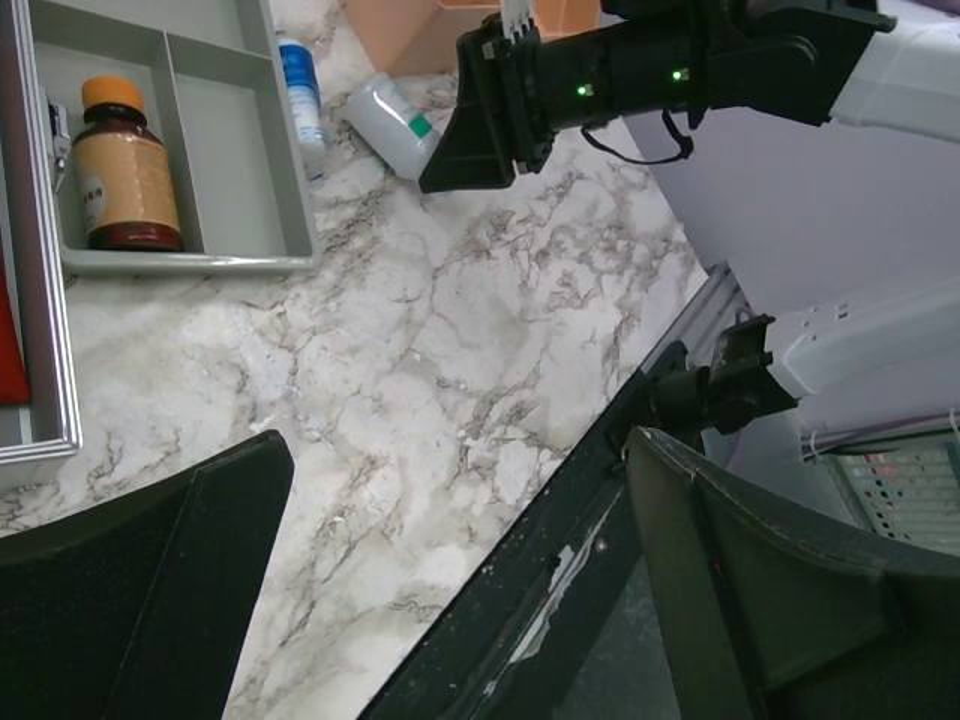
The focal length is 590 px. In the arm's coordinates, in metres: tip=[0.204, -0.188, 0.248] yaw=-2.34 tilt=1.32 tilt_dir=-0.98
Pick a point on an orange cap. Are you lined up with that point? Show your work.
Orange cap: pixel (108, 89)
Spot straight below the gripper: (196, 523)
Error right in the picture ≈ -0.091 m
Error up in the picture ≈ 0.215 m
Picture right, in the arm's axes = (cos(yaw), sin(yaw)) = (cos(-2.34), sin(-2.34)) = (-0.696, -0.718)
Picture up, in the arm's axes = (-sin(yaw), cos(yaw)) = (0.718, -0.696)
Move = error right × picture right + error up × picture up = -0.091 × (-0.696, -0.718) + 0.215 × (0.718, -0.696) = (0.218, -0.084) m
Target = tip + move = (0.204, -0.188) + (0.218, -0.084) = (0.422, -0.272) m
Length of the move = √(0.218² + (-0.084)²) = 0.234 m
Lined up (within 0.02 m)? 0.234 ≥ 0.02, so no
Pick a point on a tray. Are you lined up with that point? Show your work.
Tray: pixel (198, 59)
Spot straight below the gripper: (196, 523)
Error right in the picture ≈ -0.053 m
Error up in the picture ≈ 0.279 m
Picture right, in the arm's axes = (cos(yaw), sin(yaw)) = (cos(-2.34), sin(-2.34)) = (-0.696, -0.718)
Picture up, in the arm's axes = (-sin(yaw), cos(yaw)) = (0.718, -0.696)
Move = error right × picture right + error up × picture up = -0.053 × (-0.696, -0.718) + 0.279 × (0.718, -0.696) = (0.237, -0.156) m
Target = tip + move = (0.204, -0.188) + (0.237, -0.156) = (0.441, -0.344) m
Length of the move = √(0.237² + (-0.156)²) = 0.284 m
Lined up (within 0.02 m)? 0.284 ≥ 0.02, so no
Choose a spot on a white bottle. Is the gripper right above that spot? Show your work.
White bottle: pixel (378, 111)
Spot straight below the gripper: (196, 523)
Error right in the picture ≈ 0.072 m
Error up in the picture ≈ 0.309 m
Picture right, in the arm's axes = (cos(yaw), sin(yaw)) = (cos(-2.34), sin(-2.34)) = (-0.696, -0.718)
Picture up, in the arm's axes = (-sin(yaw), cos(yaw)) = (0.718, -0.696)
Move = error right × picture right + error up × picture up = 0.072 × (-0.696, -0.718) + 0.309 × (0.718, -0.696) = (0.172, -0.267) m
Target = tip + move = (0.204, -0.188) + (0.172, -0.267) = (0.376, -0.455) m
Length of the move = √(0.172² + (-0.267)²) = 0.318 m
Lined up (within 0.02 m)? 0.318 ≥ 0.02, so no
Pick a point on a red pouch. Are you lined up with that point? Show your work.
Red pouch: pixel (15, 390)
Spot straight below the gripper: (196, 523)
Error right in the picture ≈ -0.093 m
Error up in the picture ≈ 0.050 m
Picture right, in the arm's axes = (cos(yaw), sin(yaw)) = (cos(-2.34), sin(-2.34)) = (-0.696, -0.718)
Picture up, in the arm's axes = (-sin(yaw), cos(yaw)) = (0.718, -0.696)
Move = error right × picture right + error up × picture up = -0.093 × (-0.696, -0.718) + 0.050 × (0.718, -0.696) = (0.101, 0.032) m
Target = tip + move = (0.204, -0.188) + (0.101, 0.032) = (0.305, -0.156) m
Length of the move = √(0.101² + 0.032²) = 0.106 m
Lined up (within 0.02 m)? 0.106 ≥ 0.02, so no
